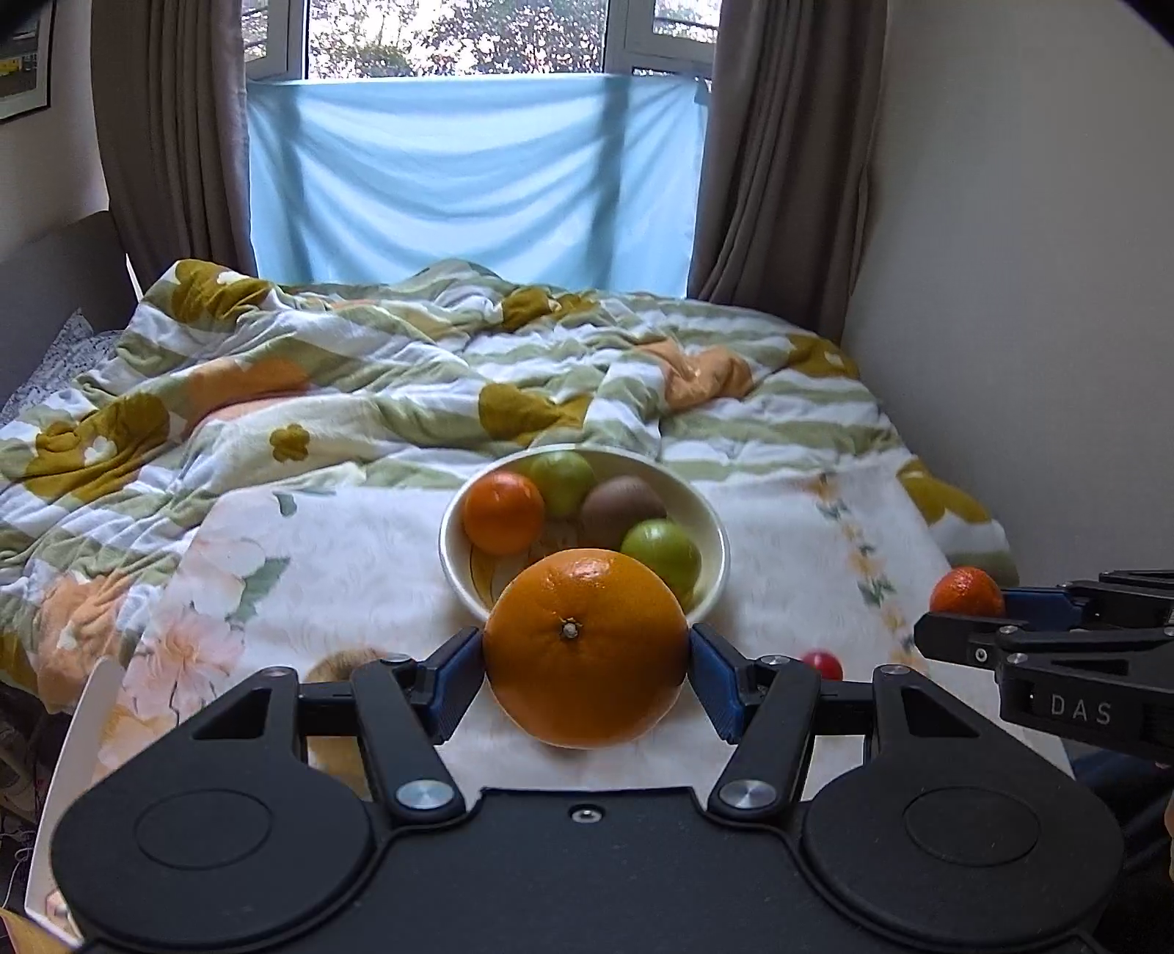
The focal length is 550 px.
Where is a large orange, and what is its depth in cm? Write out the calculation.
Pixel: (585, 637)
Opposite edges: (483, 648), (687, 648)
Apparent size = 687 − 483 = 204 px
Actual size ≈ 5.0 cm
Depth = focal length × actual size / apparent size = 550 × 5.0 / 204 = 13.5 cm
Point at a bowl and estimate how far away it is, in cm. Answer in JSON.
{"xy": [458, 558], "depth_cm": 35.8}
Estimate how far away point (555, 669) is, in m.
0.123
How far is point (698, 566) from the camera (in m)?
0.343
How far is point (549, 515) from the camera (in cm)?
39.6
